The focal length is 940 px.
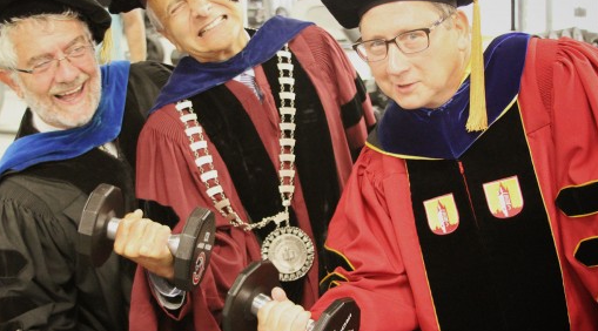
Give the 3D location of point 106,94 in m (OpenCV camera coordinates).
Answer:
(-0.58, -0.21, 2.83)

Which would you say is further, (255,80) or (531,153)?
(255,80)

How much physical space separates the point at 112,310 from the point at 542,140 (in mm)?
1365

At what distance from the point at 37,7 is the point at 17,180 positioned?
0.50 meters

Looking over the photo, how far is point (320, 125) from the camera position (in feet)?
9.67

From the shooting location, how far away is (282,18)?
301 cm

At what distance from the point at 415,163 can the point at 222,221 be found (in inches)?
24.4

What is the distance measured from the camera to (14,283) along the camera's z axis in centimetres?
269

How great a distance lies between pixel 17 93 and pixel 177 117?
47cm

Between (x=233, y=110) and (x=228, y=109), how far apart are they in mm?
16

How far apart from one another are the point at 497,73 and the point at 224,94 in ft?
2.75

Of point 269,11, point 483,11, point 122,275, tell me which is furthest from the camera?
point 483,11

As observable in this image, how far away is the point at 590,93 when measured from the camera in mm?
2361

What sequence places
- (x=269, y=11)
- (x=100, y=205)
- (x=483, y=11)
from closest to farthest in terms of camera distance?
1. (x=100, y=205)
2. (x=269, y=11)
3. (x=483, y=11)

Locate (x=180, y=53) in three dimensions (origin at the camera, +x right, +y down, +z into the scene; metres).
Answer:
(-0.36, -0.34, 2.86)

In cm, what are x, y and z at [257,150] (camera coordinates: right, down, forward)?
(-13, -4, 287)

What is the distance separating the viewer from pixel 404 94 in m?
2.47

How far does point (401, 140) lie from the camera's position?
2537mm

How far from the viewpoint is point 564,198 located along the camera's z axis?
94.2 inches

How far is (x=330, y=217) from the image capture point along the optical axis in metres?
3.03

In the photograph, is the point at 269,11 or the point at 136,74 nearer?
the point at 136,74

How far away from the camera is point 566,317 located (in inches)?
99.5
